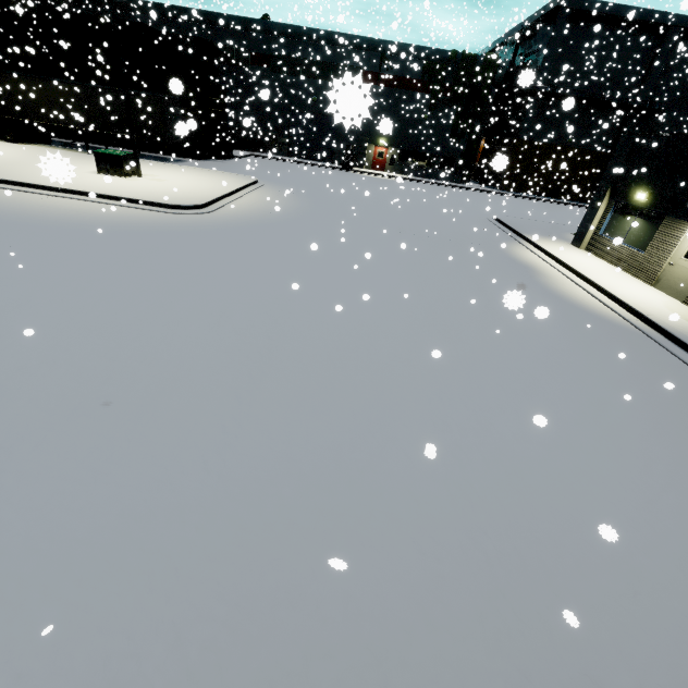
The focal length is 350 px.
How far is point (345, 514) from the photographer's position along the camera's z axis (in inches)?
157

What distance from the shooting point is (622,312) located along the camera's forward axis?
10.8 meters

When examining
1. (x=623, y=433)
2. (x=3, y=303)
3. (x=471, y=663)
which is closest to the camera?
(x=471, y=663)

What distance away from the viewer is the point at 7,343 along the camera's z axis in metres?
5.79

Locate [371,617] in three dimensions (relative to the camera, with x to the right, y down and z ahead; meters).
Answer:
(0.26, 2.50, 3.18)

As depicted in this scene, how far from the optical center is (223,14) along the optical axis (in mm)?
32222

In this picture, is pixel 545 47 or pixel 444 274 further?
pixel 545 47

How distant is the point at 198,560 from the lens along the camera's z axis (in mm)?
3392

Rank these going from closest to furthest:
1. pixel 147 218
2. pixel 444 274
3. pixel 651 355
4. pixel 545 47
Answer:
pixel 651 355
pixel 444 274
pixel 147 218
pixel 545 47

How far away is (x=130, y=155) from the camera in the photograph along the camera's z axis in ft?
56.9

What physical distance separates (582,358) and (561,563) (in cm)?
562

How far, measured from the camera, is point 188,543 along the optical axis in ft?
11.5

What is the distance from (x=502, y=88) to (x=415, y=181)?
18.8m

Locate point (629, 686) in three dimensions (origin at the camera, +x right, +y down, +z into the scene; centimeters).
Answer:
(247, 296, 299)

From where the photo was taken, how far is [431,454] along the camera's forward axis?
15.5 feet

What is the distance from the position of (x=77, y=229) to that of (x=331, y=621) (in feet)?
42.0

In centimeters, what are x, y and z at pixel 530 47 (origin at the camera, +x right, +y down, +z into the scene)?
(1975, -3136, 3683)

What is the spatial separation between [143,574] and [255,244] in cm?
1037

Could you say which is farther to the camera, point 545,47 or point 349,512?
point 545,47

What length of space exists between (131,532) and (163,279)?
6.63m

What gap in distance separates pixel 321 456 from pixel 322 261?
7.90 meters

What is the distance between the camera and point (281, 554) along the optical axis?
3.54 meters

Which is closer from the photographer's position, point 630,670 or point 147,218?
point 630,670
